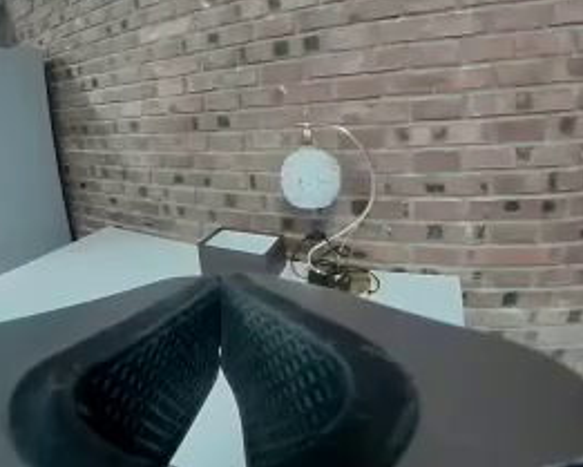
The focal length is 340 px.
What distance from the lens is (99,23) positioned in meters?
0.892

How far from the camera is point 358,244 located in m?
0.909

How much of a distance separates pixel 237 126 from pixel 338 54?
1.103 ft

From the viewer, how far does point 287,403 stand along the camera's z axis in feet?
0.280

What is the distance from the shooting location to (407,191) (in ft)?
2.643

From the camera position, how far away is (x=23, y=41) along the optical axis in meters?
1.076

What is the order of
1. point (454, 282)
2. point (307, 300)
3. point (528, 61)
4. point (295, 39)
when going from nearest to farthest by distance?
point (307, 300) < point (528, 61) < point (295, 39) < point (454, 282)

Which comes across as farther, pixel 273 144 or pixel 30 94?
pixel 30 94

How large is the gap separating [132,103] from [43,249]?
73.2 centimetres

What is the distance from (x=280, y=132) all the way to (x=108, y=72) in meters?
0.684

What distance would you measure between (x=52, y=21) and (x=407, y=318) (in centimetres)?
157.9

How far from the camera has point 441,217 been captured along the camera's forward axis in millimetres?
807

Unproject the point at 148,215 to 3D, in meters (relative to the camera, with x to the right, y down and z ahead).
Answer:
(-0.503, -0.043, 1.155)

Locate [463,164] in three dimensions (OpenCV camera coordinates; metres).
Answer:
(0.389, -0.133, 0.736)

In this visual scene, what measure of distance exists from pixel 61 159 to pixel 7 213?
36.0 cm

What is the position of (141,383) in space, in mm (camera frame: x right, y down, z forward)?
(-32, 36, 75)

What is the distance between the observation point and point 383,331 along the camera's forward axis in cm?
7.9

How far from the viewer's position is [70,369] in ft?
0.182

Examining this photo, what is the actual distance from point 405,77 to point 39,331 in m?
0.785

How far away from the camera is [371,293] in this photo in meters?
0.830

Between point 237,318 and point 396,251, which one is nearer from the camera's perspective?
point 237,318

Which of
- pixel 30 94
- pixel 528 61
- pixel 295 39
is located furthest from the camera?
pixel 30 94

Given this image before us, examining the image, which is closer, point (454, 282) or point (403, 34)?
point (403, 34)
